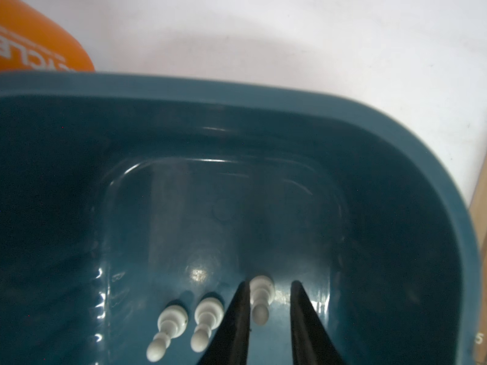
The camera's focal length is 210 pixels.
how far left or right do the fingers have to go to be in line with the white pawn at (210,308)
Answer: It's 3.3 centimeters to the left.
Does the end effector need a leftward or rightward shift to align with the orange can at (29,53)?
Answer: Hmm, left.
Using the camera on my hand, how far up or down is the orange can at (29,53) from where I point?
Answer: About 9.2 centimeters up.
